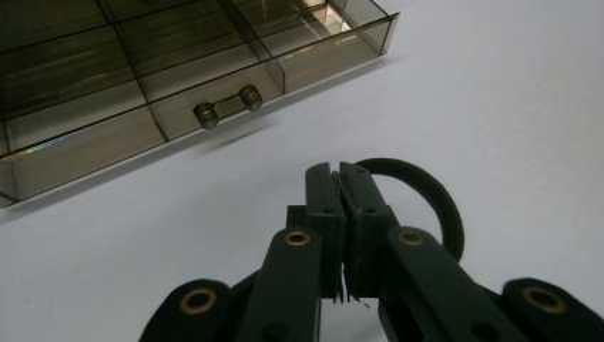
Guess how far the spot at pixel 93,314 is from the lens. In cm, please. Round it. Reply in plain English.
The picture puts the spot at pixel 93,314 at a depth of 13 centimetres.
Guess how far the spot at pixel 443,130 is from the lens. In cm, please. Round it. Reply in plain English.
The picture puts the spot at pixel 443,130 at a depth of 18 centimetres.
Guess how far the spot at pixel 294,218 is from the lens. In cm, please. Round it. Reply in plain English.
The picture puts the spot at pixel 294,218 at a depth of 9 centimetres.
